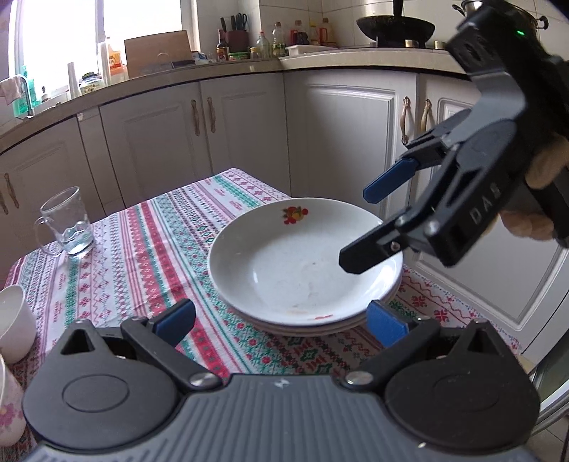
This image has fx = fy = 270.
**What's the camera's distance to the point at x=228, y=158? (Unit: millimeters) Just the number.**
1043

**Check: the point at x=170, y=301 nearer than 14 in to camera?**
Yes.

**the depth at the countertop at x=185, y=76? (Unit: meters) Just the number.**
0.753

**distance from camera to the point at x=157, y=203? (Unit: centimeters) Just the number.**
46.4

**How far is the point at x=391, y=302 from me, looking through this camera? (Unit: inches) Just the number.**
9.2

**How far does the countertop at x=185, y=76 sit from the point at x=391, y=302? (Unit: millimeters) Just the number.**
928

